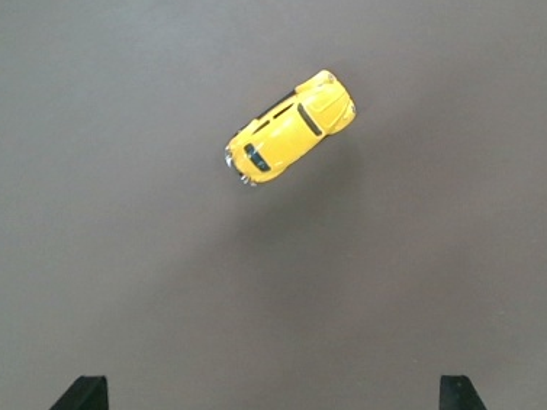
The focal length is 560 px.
How far in the gripper's pointing direction does the yellow beetle car at pixel 317,109 lie beyond the fingertips?

10.9 inches

What's the planar correction from the current tool axis to the yellow beetle car at pixel 317,109?

0.6 inches to the right / 3.4 inches up

